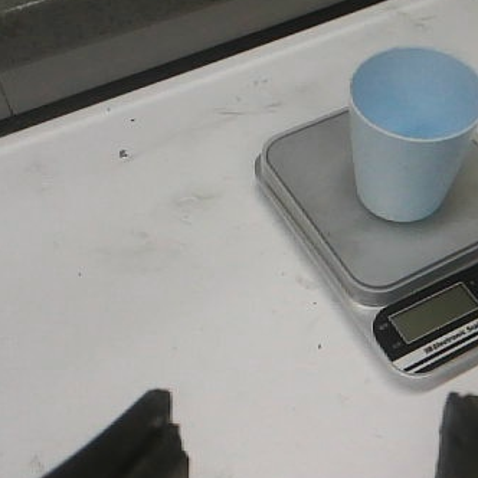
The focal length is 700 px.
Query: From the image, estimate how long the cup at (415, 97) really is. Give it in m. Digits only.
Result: 0.099
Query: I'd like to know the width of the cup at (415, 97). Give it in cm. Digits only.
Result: 6.6
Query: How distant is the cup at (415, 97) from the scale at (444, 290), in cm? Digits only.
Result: 11.7
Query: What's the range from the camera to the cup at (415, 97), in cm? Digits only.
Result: 42.1
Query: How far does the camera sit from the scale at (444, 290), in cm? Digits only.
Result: 42.9
